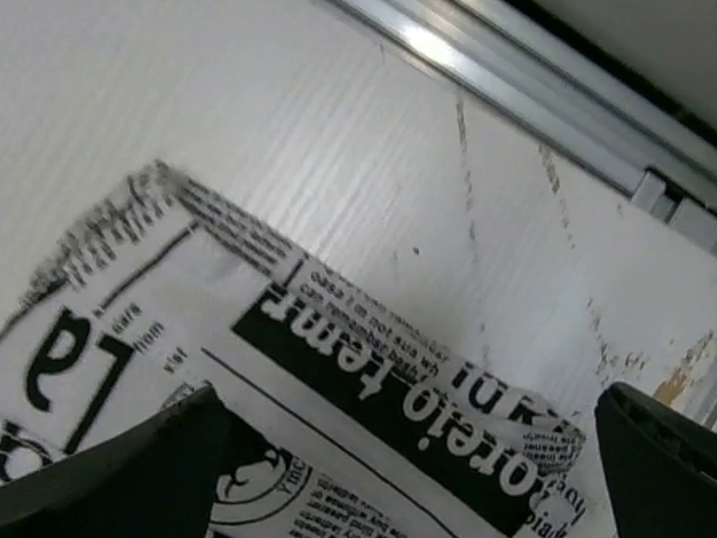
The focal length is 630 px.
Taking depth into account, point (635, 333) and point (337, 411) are 10.5 centimetres apart.
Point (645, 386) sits 20.8 centimetres from the camera.
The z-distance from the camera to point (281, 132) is 20.9 centimetres.
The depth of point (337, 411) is 20.5 centimetres.
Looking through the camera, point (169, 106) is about 20.9 centimetres away.
